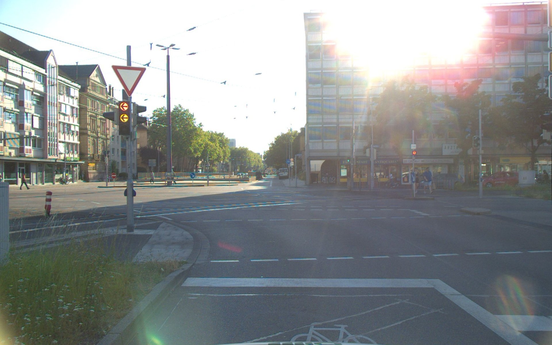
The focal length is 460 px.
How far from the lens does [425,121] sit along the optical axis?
47860 mm

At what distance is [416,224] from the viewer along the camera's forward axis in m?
13.4

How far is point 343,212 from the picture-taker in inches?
696

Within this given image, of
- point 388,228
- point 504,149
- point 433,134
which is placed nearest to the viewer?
point 388,228

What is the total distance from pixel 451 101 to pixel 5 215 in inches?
1896

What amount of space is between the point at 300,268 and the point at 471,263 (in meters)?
2.97

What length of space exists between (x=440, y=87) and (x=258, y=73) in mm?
40889

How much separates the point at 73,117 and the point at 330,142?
48.3 m

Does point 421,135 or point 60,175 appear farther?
point 60,175

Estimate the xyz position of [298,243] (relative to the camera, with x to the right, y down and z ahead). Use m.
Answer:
(0.39, 1.51, 10.00)

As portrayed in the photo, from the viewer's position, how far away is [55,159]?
71.6 metres

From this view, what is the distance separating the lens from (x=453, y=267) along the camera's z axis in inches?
296

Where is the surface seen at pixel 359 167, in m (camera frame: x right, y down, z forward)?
(9.49, -0.29, 55.54)

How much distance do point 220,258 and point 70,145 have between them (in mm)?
77863

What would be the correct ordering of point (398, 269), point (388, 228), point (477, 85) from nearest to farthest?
point (398, 269), point (388, 228), point (477, 85)

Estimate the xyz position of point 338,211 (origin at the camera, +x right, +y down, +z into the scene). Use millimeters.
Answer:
(2205, 1521, 17604)

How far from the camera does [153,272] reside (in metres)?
6.27

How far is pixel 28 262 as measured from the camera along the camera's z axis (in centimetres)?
498

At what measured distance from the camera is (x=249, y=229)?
12241 millimetres

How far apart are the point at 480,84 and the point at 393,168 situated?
13.6 m

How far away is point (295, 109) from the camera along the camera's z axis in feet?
96.0

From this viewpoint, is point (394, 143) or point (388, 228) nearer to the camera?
point (388, 228)

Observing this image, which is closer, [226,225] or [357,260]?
[357,260]
